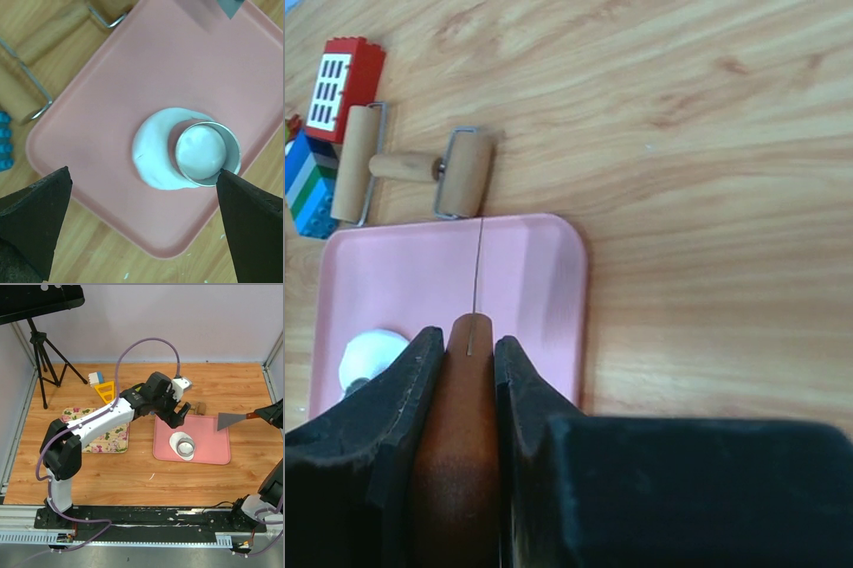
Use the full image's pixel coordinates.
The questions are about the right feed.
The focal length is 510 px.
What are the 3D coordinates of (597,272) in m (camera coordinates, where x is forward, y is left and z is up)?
(0.319, -0.016, 0.007)

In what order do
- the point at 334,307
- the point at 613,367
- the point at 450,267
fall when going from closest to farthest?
the point at 613,367, the point at 450,267, the point at 334,307

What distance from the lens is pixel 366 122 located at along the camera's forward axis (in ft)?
1.436

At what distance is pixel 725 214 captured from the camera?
0.279 meters

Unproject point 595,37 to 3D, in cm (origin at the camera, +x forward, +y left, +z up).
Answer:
(33.4, -1.6, 16.1)

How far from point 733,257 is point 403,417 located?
0.226 metres

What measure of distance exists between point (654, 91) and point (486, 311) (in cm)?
18.1

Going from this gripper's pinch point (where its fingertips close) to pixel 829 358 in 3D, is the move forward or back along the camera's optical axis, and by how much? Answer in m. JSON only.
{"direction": "forward", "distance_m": 0.102}

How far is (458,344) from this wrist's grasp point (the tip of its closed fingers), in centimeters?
1.7

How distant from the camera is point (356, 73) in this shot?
45.0 cm

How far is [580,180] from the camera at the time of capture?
33.1cm

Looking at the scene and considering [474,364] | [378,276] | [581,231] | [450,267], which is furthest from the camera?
[378,276]

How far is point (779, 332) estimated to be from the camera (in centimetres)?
26.1

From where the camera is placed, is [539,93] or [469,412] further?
[539,93]

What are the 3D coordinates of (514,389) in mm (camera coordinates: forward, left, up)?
(96, 11, -20)

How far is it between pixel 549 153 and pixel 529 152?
0.018 meters

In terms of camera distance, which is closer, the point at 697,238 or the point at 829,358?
the point at 829,358

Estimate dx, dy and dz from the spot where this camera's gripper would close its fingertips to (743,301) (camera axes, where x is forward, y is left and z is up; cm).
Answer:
(12.4, -11.5, 0.9)

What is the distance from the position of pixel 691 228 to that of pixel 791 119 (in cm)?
6.9

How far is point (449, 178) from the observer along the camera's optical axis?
0.362 m

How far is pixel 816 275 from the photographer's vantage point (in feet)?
0.834

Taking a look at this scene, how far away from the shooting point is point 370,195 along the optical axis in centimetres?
44.8

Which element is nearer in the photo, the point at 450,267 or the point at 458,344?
the point at 458,344

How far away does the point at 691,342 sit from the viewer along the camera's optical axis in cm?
28.3

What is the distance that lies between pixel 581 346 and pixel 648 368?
0.044m

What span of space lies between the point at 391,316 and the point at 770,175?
30.8 centimetres

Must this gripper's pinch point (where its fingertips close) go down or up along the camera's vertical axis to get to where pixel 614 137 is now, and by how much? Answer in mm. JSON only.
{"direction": "up", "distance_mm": 107}
